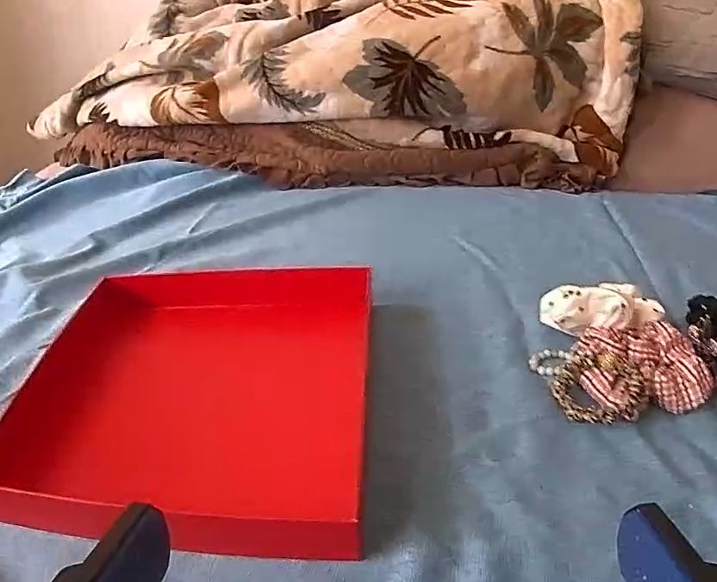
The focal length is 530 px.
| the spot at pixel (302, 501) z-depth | 0.27 m. |
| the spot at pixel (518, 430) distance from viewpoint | 0.30 m. |
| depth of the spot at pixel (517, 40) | 0.57 m. |
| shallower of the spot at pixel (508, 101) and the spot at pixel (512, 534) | The spot at pixel (512, 534). |
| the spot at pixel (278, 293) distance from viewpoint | 0.43 m. |
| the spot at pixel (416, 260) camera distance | 0.49 m. |
